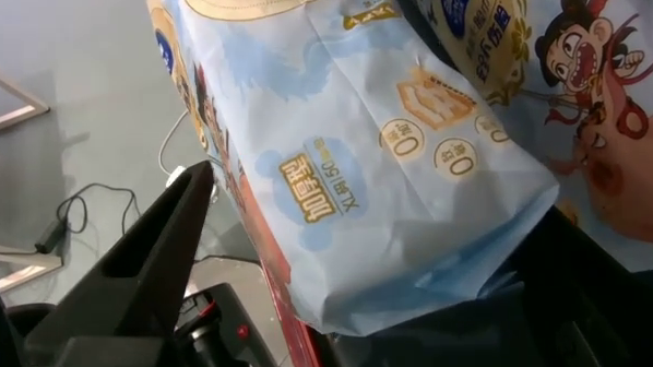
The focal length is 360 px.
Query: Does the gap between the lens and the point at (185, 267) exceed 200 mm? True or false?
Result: false
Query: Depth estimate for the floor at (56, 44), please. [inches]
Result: 63.1 in or so.
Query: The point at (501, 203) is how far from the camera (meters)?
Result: Depth: 0.082 m.
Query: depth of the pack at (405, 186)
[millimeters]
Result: It's roughly 82 mm from the lens.
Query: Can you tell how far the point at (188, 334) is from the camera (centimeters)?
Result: I'd say 88.7 cm.
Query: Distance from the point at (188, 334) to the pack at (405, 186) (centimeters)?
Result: My estimate is 96.4 cm.
